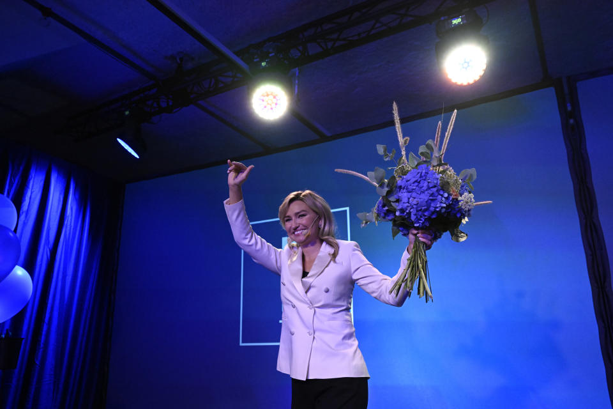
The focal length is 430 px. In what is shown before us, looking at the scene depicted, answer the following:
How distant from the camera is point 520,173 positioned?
351 centimetres

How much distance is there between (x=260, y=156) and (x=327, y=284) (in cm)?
335

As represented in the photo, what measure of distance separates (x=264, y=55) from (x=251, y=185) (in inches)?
69.0

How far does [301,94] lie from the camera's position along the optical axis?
152 inches

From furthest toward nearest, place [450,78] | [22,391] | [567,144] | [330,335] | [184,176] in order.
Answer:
[184,176], [22,391], [567,144], [450,78], [330,335]

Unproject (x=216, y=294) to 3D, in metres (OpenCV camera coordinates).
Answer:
(-0.94, 0.95, 4.53)

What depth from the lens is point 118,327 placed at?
5016 mm

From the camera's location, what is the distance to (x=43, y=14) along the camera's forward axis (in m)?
2.91

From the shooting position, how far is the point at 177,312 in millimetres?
4703

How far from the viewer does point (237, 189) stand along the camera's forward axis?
1.79 m

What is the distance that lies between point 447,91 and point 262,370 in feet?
10.0

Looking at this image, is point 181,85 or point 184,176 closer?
point 181,85

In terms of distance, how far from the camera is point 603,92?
340 cm

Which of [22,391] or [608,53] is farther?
[22,391]

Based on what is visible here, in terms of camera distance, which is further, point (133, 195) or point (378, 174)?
point (133, 195)

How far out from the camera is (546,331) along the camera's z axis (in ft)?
10.2

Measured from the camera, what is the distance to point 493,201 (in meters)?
3.51

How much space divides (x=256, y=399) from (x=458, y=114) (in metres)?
3.21

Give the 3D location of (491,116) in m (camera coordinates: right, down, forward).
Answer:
(1.60, -0.76, 3.72)

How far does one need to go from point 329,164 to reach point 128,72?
198 centimetres

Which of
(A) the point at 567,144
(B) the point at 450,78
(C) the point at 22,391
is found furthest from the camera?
(C) the point at 22,391

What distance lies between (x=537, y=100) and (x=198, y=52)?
280 centimetres

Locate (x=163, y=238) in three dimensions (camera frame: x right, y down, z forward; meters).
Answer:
(-1.67, 0.40, 5.03)
